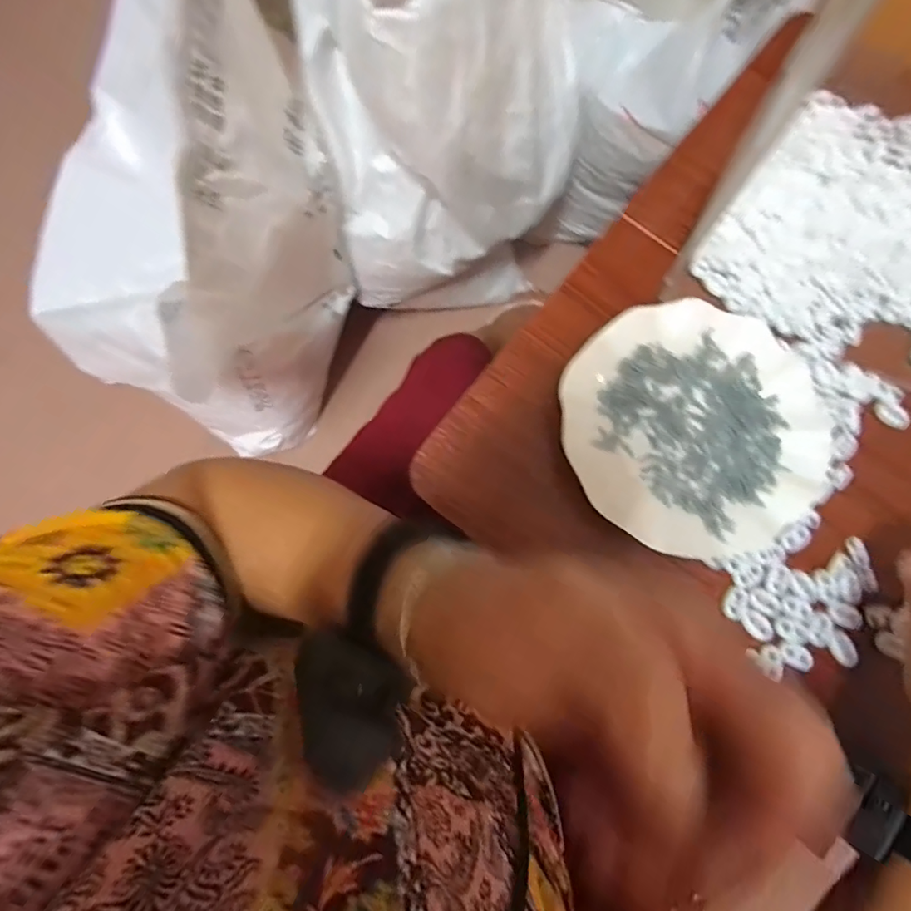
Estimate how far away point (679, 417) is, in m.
0.362
